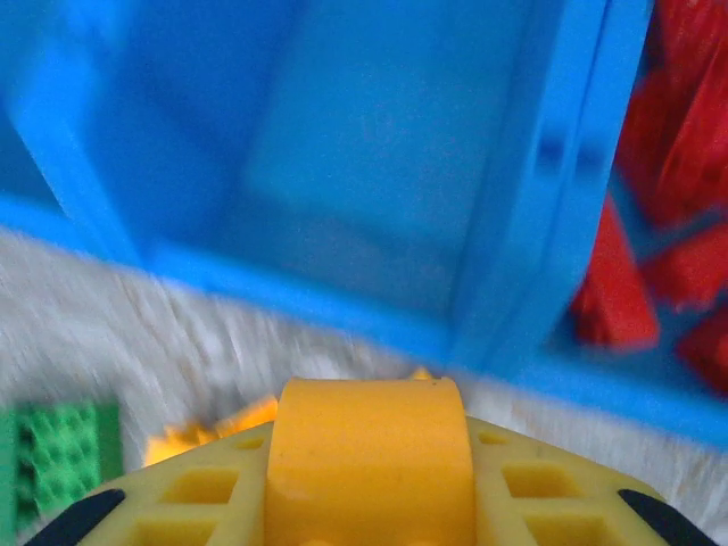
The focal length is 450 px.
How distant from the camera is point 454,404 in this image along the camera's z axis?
0.078 metres

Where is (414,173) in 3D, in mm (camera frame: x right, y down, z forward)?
(26, -53, 234)

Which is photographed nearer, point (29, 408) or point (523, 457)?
point (523, 457)

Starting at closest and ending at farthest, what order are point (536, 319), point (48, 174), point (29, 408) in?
point (536, 319) < point (48, 174) < point (29, 408)

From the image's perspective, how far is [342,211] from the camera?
0.772ft

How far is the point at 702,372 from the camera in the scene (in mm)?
197

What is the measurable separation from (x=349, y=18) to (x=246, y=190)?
115mm

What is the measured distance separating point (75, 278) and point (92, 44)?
0.506 ft

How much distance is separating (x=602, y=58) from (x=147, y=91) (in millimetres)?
147

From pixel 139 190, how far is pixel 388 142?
0.127m

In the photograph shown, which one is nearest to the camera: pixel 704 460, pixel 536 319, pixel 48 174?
pixel 536 319

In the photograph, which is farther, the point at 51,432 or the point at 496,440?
the point at 51,432

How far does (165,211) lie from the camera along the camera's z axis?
0.610 feet

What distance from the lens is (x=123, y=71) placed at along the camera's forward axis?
0.144 metres

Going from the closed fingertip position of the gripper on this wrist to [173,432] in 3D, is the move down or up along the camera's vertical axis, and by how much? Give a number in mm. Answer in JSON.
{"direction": "down", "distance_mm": 38}

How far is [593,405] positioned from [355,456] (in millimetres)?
126

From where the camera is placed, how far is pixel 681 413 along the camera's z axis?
15.6 cm

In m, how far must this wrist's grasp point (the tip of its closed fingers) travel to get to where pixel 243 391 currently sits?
0.152

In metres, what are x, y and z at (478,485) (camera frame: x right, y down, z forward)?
(0.017, 0.032, 0.066)

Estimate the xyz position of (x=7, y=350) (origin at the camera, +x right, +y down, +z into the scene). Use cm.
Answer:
(-20.0, 4.3, 24.5)

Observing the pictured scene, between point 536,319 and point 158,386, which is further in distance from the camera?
point 158,386

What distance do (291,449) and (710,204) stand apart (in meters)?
0.205

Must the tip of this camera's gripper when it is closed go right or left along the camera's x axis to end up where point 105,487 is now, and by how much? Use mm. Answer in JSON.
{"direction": "left", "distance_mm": 39}

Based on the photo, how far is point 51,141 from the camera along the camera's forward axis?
0.137m

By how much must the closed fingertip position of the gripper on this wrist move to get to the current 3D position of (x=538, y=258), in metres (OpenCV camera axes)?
(0.043, -0.039, 0.020)

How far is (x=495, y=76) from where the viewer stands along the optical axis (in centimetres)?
23.7

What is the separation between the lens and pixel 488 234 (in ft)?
0.494
